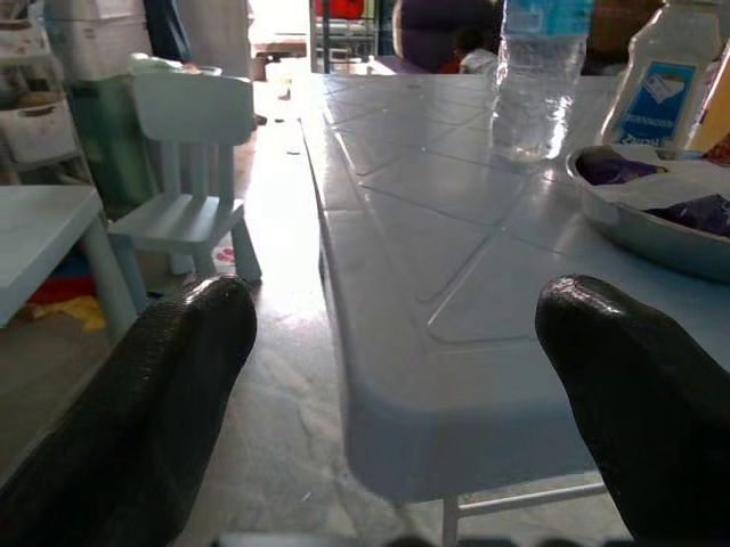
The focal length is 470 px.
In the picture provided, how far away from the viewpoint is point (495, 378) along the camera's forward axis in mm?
164

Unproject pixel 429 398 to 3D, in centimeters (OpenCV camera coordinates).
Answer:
(2.1, 4.1, 15.4)

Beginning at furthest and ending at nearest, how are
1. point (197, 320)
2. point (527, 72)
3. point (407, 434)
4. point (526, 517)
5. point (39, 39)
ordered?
point (39, 39) → point (526, 517) → point (527, 72) → point (407, 434) → point (197, 320)

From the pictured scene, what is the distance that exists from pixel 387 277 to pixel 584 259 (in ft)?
0.363

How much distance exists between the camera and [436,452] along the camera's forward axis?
0.151 metres

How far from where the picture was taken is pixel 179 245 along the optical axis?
1.178 m

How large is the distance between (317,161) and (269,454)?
78.0cm

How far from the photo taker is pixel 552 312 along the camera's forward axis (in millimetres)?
97

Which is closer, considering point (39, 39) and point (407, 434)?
point (407, 434)

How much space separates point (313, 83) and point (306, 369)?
71.7 cm

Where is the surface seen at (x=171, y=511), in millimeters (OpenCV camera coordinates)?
(-27, 33, 64)

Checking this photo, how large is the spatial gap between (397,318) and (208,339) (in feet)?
0.397

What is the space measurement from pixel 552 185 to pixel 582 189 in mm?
78

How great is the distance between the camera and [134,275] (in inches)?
49.98

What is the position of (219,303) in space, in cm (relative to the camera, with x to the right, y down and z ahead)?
(-2.7, 0.5, 8.6)

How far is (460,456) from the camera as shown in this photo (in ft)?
0.498

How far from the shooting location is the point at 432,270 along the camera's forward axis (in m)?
0.228

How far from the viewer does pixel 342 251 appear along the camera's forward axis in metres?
0.241

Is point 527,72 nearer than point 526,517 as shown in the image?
Yes

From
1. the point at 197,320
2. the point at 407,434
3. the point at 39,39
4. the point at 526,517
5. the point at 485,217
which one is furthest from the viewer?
the point at 39,39

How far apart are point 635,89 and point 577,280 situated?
1.145 feet

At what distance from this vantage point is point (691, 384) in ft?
0.205

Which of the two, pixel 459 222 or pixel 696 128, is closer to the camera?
pixel 459 222
